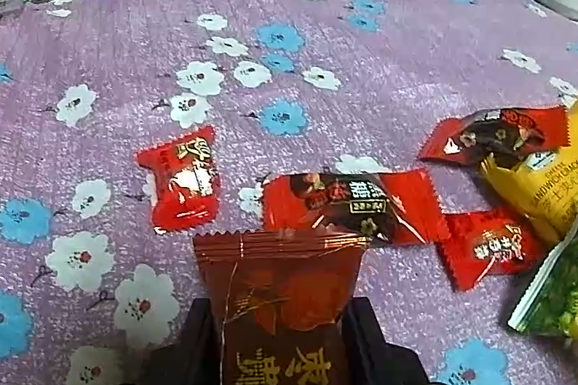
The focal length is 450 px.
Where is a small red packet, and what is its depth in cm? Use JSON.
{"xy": [383, 208], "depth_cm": 15.1}
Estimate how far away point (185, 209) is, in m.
0.156
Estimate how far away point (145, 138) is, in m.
0.180
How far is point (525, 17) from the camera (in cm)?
30.0
